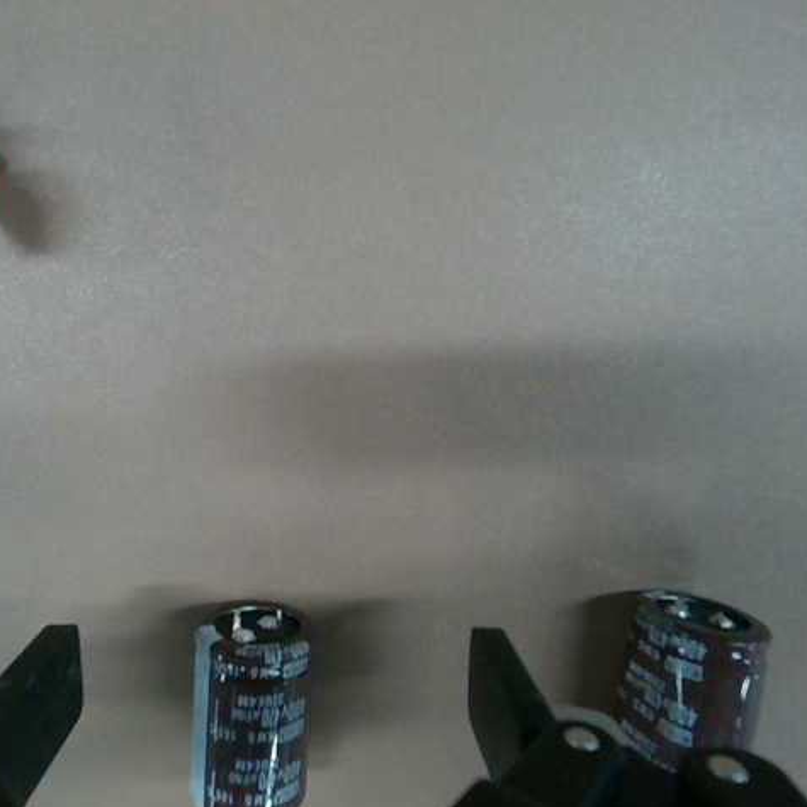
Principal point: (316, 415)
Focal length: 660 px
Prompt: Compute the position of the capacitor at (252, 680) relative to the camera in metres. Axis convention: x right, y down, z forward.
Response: (-0.015, 0.062, 0.153)

